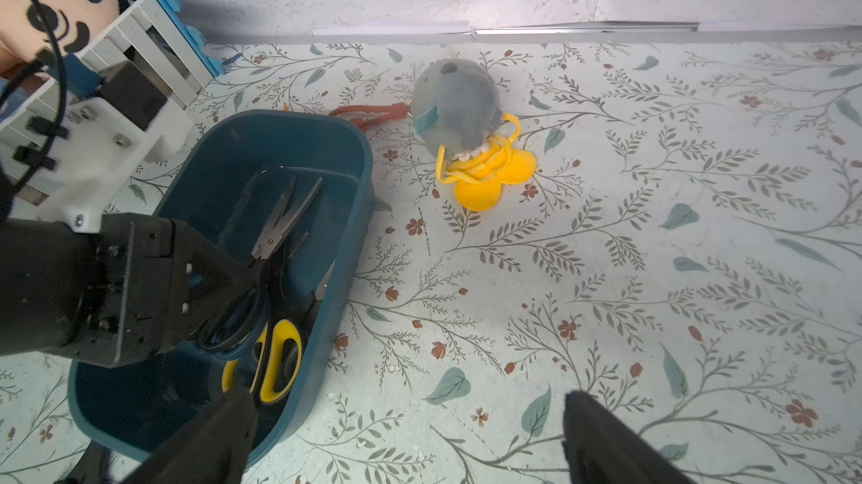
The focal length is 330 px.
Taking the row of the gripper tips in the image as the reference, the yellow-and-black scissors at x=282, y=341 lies above it.
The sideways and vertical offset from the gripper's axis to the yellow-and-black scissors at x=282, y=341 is 3.9 in left and 4.2 in down.
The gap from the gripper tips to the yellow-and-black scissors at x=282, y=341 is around 7.8 in.
